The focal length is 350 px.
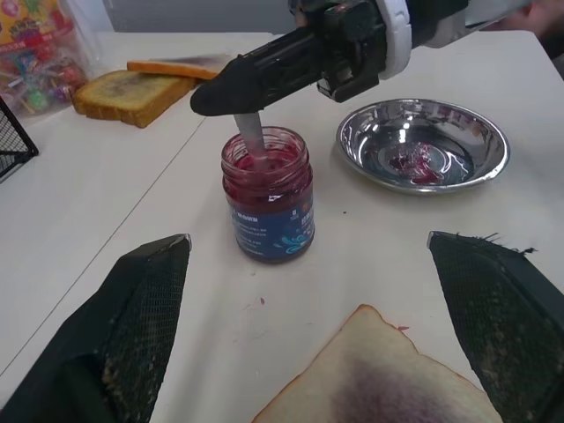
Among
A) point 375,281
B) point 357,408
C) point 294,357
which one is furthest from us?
point 375,281

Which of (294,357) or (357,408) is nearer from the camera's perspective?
(357,408)

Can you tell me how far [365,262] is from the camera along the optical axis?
0.786ft

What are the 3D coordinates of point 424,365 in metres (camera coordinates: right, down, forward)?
(0.073, 0.078, 0.177)

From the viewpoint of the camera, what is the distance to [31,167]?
1.177ft

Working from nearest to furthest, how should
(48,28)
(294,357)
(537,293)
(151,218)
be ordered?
1. (537,293)
2. (294,357)
3. (151,218)
4. (48,28)

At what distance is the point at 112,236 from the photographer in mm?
276

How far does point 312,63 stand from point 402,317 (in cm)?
15.6

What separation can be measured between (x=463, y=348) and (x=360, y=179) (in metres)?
0.23

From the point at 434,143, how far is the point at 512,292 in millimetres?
284

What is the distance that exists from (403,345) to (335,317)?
42mm

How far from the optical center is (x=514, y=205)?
26.9 centimetres

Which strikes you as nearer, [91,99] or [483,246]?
[483,246]

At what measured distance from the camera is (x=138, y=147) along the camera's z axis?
370 mm

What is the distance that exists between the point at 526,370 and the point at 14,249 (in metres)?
0.33

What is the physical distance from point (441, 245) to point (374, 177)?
181 millimetres

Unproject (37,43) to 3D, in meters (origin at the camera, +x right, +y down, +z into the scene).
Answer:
(-0.287, -0.201, 0.406)

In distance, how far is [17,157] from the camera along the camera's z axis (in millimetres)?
366

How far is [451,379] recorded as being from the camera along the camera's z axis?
0.561 feet

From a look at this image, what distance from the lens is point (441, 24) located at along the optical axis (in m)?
0.19

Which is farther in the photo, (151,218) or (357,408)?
(151,218)

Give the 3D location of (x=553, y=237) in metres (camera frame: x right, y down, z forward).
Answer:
(0.193, 0.017, 0.244)

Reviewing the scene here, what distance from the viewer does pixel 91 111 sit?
426mm
